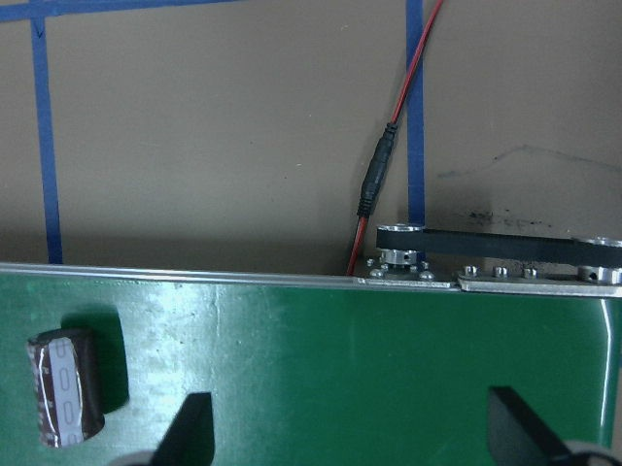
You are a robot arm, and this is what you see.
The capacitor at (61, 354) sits 23.3 cm from the camera.
